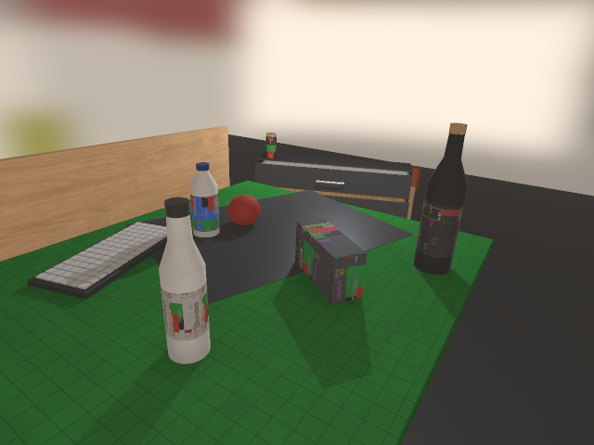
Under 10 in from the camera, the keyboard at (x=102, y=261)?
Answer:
Nope
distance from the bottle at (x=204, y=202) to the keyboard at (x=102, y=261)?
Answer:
9.7 in
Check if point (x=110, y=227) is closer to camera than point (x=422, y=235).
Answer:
Nope
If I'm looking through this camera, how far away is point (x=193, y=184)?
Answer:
34.9 in
